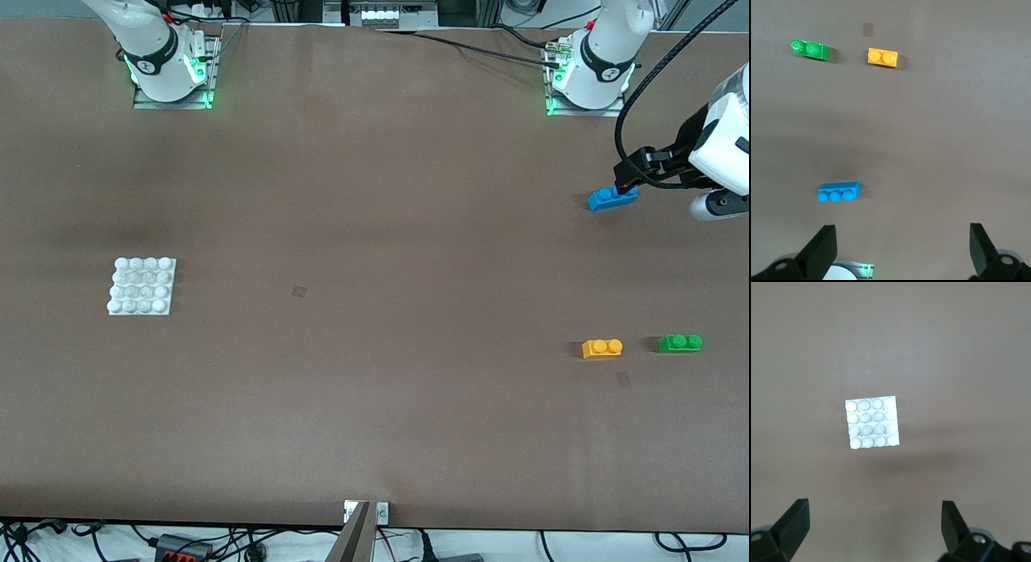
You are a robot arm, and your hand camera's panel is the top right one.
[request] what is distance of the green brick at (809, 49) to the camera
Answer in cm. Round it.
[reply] Around 48 centimeters.
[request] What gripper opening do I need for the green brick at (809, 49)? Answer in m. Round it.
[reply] Looks like 0.03 meters.
